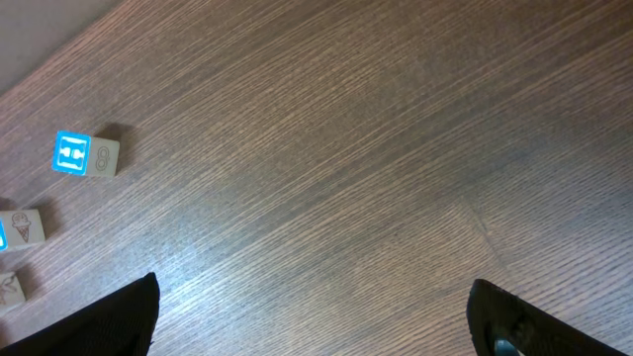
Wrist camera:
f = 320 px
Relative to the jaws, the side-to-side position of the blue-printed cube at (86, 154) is 172 mm left.
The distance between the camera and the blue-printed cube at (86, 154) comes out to 240 mm.
